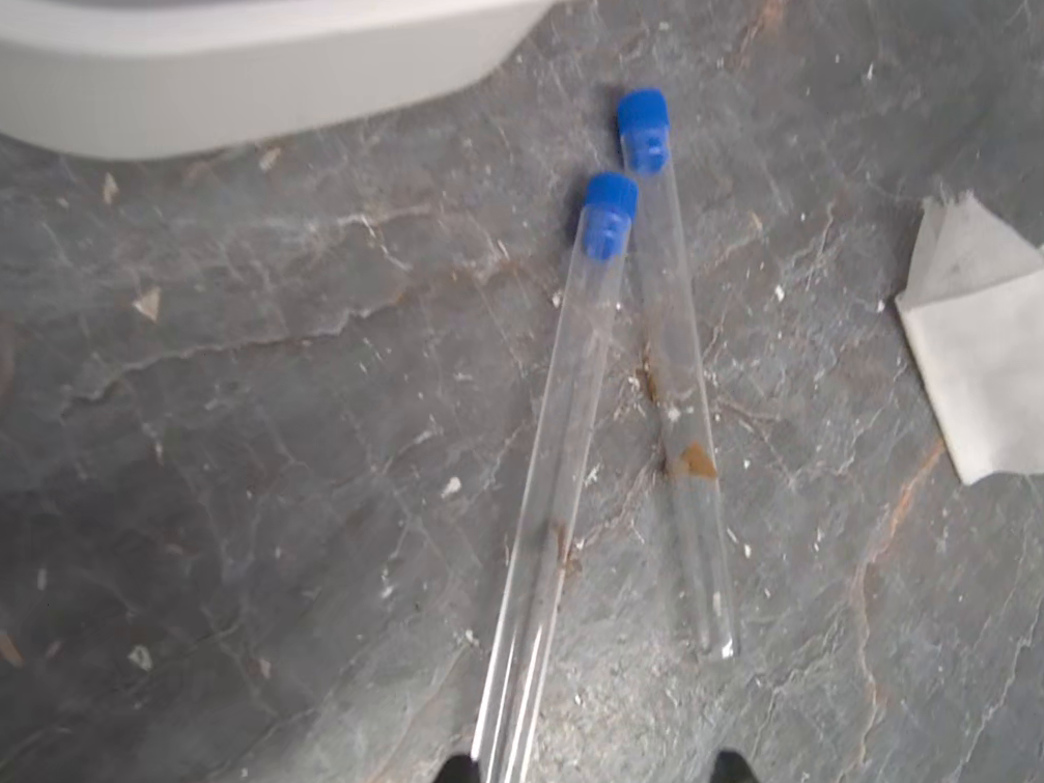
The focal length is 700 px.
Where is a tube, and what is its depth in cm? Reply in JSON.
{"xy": [554, 498], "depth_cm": 18.6}
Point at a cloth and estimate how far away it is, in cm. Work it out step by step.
Position in the image: (1007, 362)
Opposite edges: (948, 200), (1042, 472)
Size in pixels = √((1042 − 948)² + (472 − 200)²) = 288 px
Actual size ≈ 10.3 cm
Distance from the camera = focal length × actual size ÷ size in pixels = 700 × 10.3 ÷ 288 = 25.0 cm
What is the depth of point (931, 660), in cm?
25.1
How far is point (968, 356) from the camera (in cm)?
26.3
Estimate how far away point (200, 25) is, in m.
0.099
